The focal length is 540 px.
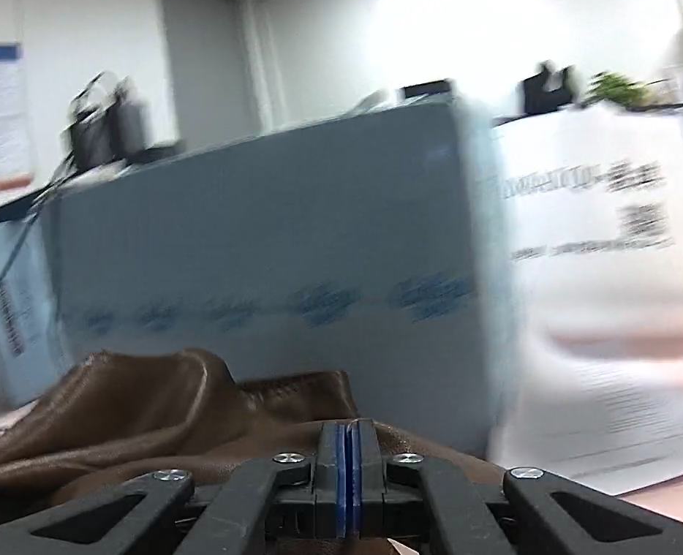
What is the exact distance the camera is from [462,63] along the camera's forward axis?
12.389 ft

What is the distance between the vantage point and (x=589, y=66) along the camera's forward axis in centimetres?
339.4

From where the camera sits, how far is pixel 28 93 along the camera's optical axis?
8.153ft

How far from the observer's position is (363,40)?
4056 millimetres

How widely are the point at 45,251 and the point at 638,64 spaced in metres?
3.910

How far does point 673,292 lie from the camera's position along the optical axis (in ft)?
1.680

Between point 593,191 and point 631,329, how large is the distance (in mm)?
168

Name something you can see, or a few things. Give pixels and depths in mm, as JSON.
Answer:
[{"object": "white bag", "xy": [593, 268], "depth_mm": 559}]

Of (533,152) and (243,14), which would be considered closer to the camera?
(533,152)

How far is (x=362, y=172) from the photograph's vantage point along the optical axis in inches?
15.50

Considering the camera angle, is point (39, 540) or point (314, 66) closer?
point (39, 540)

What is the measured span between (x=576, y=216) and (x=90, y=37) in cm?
322.3

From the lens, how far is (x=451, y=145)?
36.5cm

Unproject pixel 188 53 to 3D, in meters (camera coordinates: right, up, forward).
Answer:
(-1.119, 1.651, 3.671)

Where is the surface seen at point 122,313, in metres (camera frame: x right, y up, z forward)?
(-0.222, -0.035, 0.524)

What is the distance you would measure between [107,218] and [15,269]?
14.69 inches

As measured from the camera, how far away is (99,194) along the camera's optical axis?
1.654 feet

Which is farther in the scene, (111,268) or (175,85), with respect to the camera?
(175,85)
